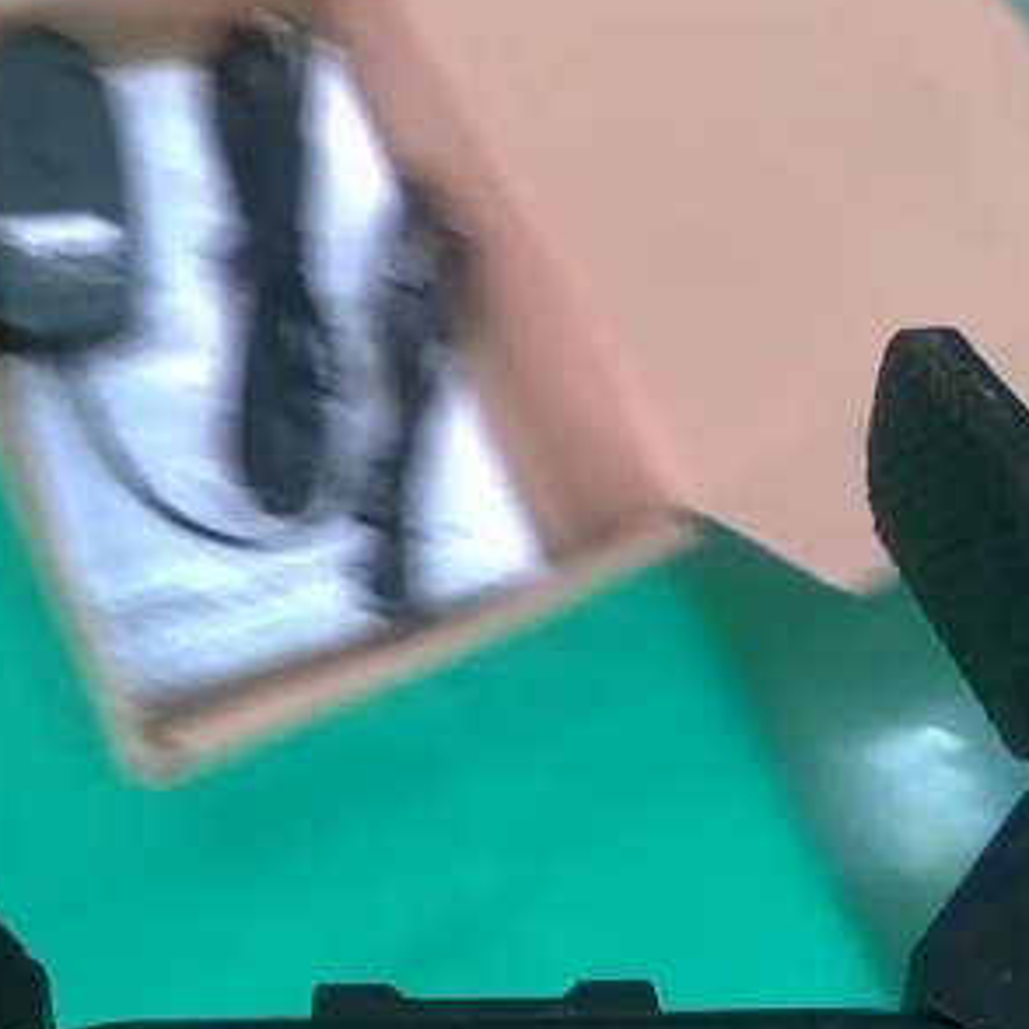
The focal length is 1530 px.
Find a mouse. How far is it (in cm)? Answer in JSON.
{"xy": [47, 187], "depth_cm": 47.0}
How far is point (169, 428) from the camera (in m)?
0.497
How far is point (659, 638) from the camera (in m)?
0.514
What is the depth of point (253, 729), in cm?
44.1
